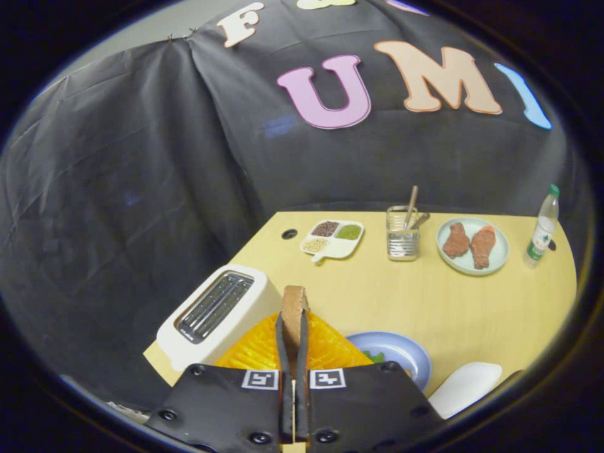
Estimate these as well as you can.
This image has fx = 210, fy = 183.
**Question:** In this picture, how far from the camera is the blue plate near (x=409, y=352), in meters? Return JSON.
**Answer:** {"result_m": 0.234}

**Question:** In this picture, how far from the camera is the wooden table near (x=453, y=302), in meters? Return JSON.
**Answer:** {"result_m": 0.293}

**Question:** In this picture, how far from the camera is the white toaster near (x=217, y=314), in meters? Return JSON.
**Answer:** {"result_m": 0.227}

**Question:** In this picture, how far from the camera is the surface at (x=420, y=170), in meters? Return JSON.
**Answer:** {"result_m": 0.561}

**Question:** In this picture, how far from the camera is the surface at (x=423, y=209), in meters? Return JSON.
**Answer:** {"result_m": 0.635}

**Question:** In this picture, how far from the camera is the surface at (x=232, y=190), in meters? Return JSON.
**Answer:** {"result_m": 0.815}

